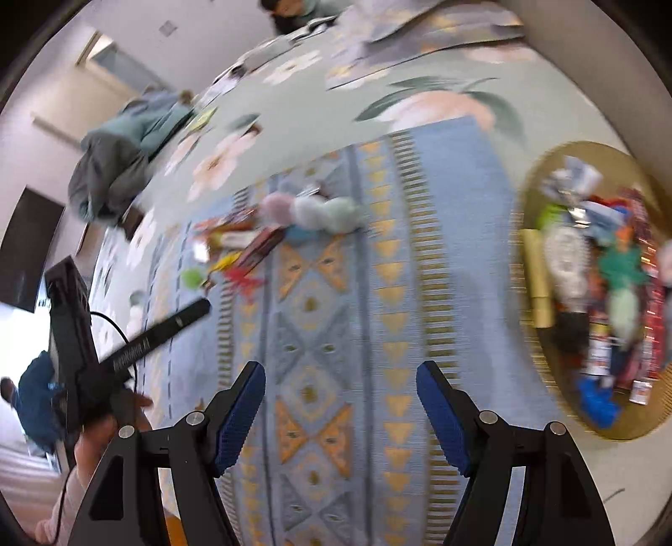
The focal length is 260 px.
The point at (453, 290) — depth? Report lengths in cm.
About 23.0 cm
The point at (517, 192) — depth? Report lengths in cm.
About 21.8 cm
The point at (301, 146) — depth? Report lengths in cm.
About 37.7 cm
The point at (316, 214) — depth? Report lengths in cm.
About 26.9 cm
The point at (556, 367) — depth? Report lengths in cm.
About 13.9 cm
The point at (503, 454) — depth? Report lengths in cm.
About 5.2 cm
